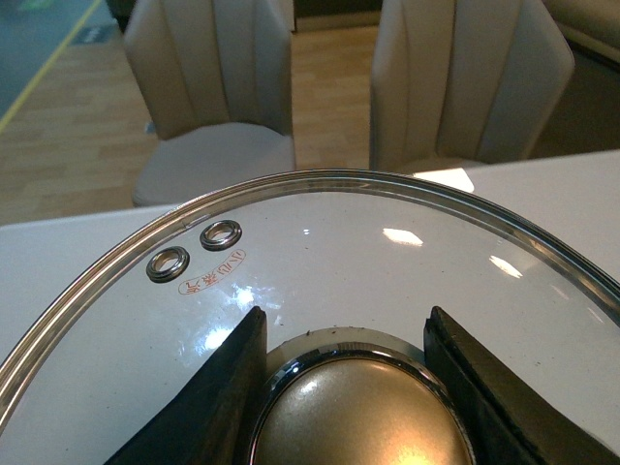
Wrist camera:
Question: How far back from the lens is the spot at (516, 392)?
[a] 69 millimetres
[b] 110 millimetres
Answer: [a] 69 millimetres

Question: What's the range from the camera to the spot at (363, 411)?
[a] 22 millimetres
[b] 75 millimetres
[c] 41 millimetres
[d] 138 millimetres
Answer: [b] 75 millimetres

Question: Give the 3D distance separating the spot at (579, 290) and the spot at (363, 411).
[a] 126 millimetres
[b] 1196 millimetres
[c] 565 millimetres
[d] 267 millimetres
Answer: [a] 126 millimetres

